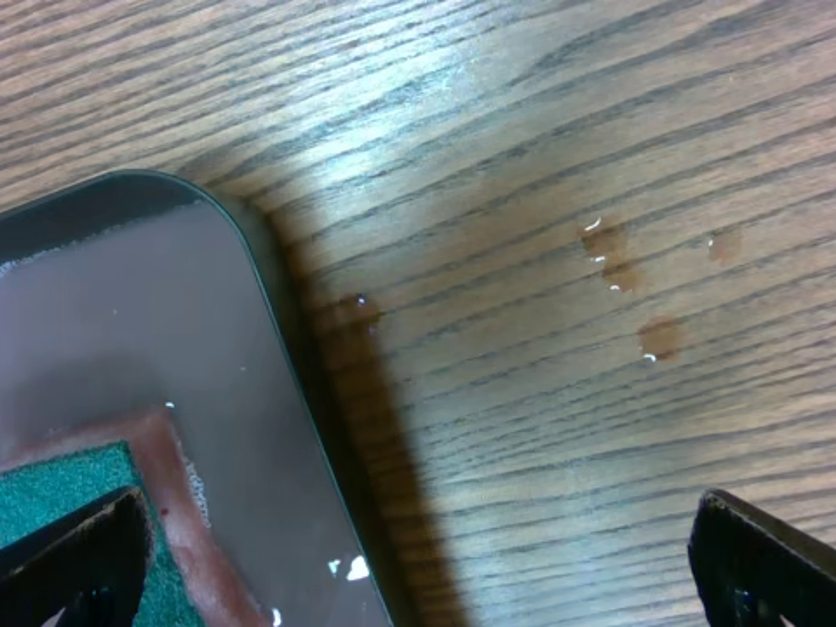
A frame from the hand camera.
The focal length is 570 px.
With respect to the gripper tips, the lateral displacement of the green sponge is 0.118 meters to the left.
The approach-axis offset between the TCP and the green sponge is 0.058 meters.
